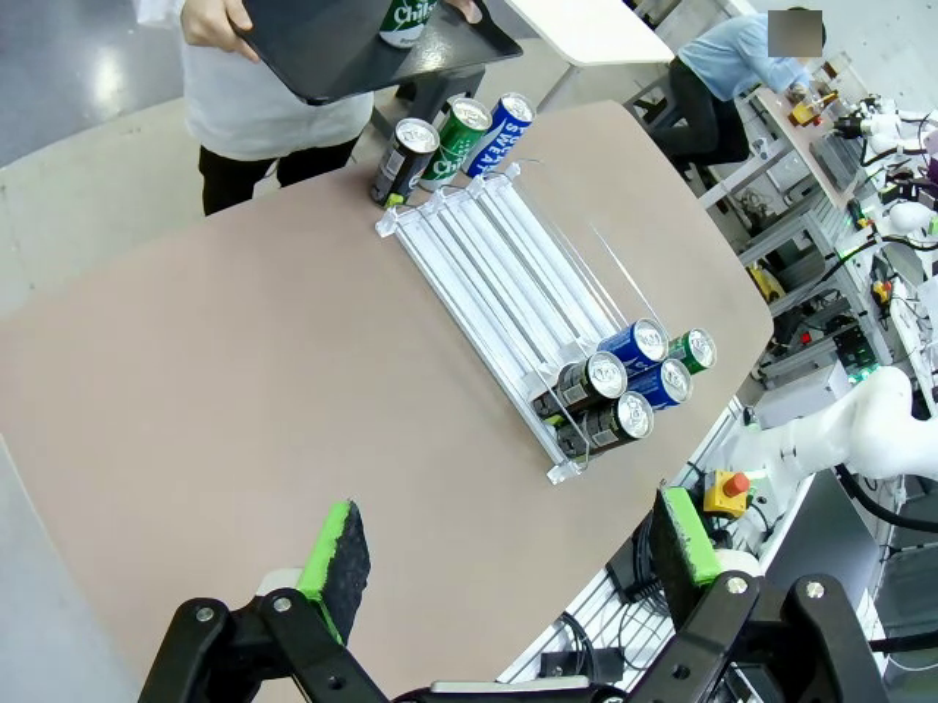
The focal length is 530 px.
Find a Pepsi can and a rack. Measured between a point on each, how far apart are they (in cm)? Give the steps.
Pepsi can: pixel (666, 384), depth ≈ 55.5 cm
Rack: pixel (535, 311), depth ≈ 68.2 cm
Difference across the image ≈ 15.7 cm
Depth difference = 68.2 - 55.5 = 12.7 cm
Straight-line distance = √(difference across the image² + depth difference²) = √(15.7² + 12.7²) = 20.2 cm
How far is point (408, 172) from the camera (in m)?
0.58
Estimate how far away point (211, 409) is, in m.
0.47
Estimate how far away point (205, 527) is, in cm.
43.1
